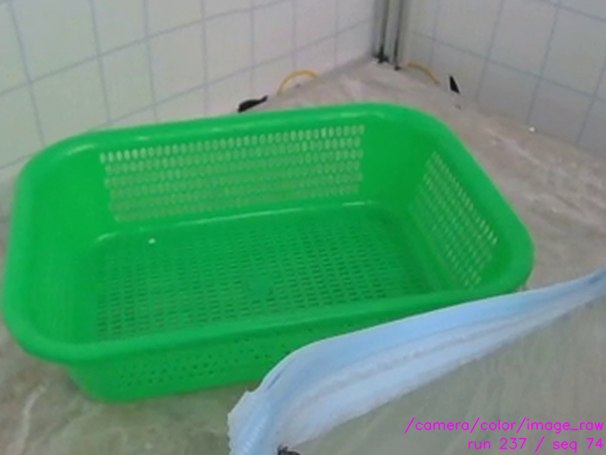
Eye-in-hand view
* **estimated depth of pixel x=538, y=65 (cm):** 87.4
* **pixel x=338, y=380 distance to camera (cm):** 12.3
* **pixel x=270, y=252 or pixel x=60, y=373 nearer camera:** pixel x=60, y=373
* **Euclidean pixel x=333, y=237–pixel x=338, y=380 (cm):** 52.8
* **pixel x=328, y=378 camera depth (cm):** 12.0
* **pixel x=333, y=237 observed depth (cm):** 65.0
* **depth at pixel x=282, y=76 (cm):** 90.5
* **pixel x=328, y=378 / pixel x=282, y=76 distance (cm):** 81.7
